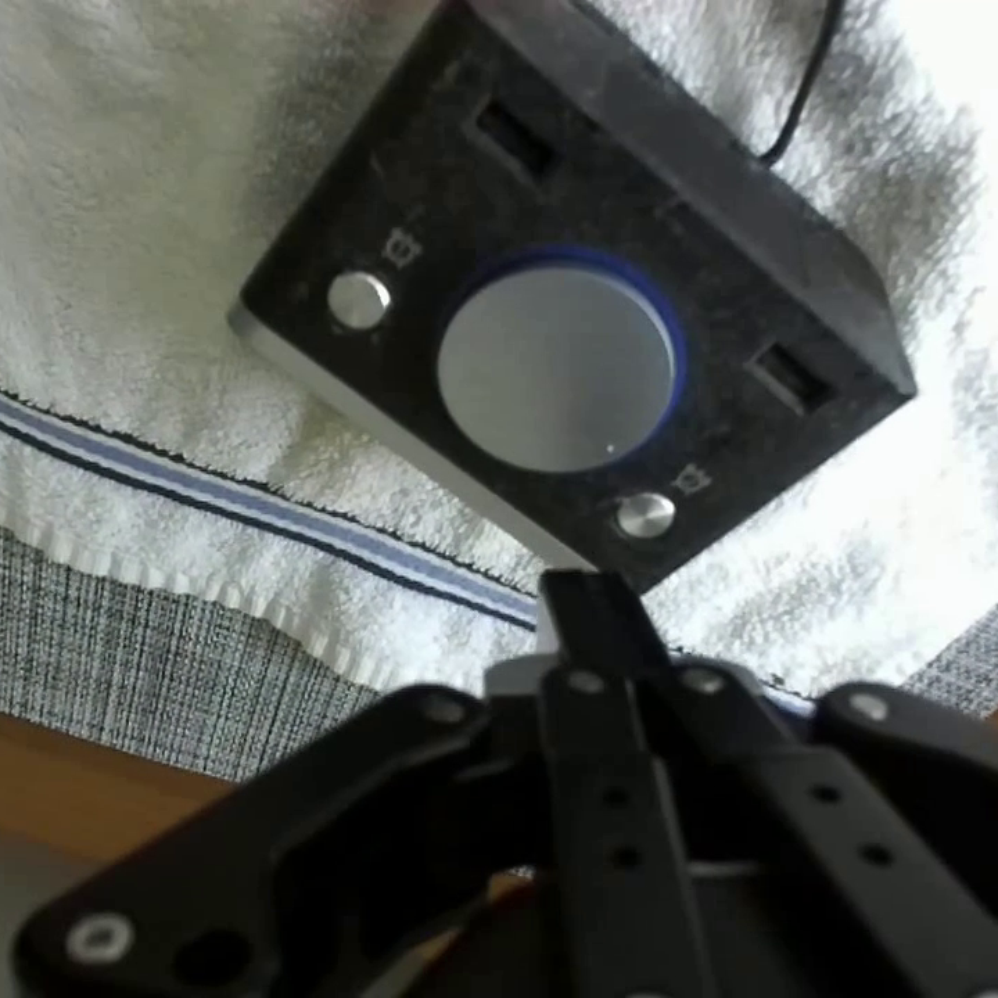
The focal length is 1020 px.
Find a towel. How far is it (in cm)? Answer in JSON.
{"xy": [99, 250], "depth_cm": 24.2}
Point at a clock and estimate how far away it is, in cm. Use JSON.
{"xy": [577, 293], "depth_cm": 15.8}
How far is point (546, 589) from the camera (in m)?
0.162
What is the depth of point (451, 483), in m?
0.189
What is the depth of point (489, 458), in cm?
18.3
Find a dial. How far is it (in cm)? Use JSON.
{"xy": [560, 366], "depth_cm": 16.6}
